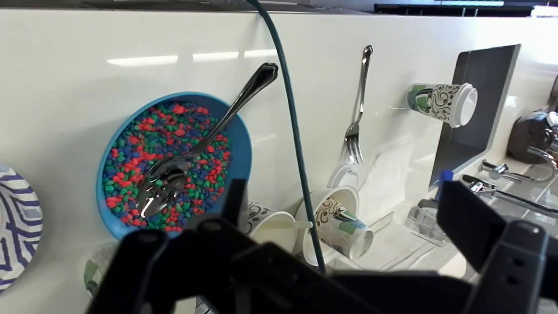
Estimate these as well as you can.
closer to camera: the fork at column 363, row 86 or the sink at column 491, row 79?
The fork.
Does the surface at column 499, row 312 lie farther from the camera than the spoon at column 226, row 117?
No.
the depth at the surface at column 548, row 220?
Roughly 45.9 inches.
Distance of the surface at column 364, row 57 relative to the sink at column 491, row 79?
Roughly 36.5 inches.
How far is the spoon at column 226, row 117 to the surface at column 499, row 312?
Roughly 13.2 inches.
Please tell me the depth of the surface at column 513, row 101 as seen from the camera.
Roughly 59.3 inches.
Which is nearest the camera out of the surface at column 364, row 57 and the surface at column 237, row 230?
The surface at column 237, row 230.
